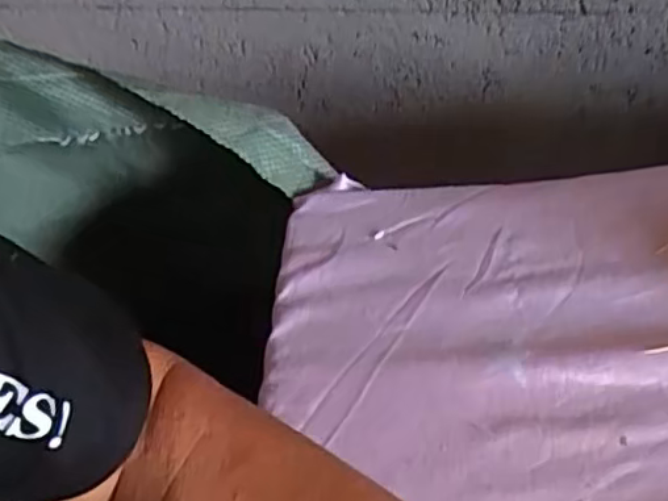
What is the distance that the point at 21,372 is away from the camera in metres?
0.273

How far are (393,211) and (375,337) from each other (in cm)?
10.0

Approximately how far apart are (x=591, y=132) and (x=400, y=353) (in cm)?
51.7

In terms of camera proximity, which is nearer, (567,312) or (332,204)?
(567,312)

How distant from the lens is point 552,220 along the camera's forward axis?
0.465m

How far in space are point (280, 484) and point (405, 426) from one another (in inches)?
3.73

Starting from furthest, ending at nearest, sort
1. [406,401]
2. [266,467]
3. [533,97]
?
[533,97] > [406,401] > [266,467]

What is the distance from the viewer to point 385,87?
818mm

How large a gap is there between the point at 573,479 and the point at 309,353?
0.158 m

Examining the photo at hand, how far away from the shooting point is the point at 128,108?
0.529 meters

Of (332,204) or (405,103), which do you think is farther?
(405,103)

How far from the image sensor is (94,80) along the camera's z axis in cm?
50.3

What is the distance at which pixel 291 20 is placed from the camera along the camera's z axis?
775mm

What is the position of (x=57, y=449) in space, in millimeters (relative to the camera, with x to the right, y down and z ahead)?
(-102, 74, 289)

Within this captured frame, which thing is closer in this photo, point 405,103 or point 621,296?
point 621,296

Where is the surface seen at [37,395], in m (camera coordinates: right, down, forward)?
(-0.104, 0.051, 0.275)

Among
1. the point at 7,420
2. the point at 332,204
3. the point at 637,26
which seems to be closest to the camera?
the point at 7,420

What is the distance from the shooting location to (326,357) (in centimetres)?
41.9

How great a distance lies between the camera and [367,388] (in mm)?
402

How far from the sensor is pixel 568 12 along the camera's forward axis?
2.361 feet

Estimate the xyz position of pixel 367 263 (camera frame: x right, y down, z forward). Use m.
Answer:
(0.021, 0.008, 0.466)

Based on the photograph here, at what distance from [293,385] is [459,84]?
1.619ft

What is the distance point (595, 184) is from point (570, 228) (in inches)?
1.97
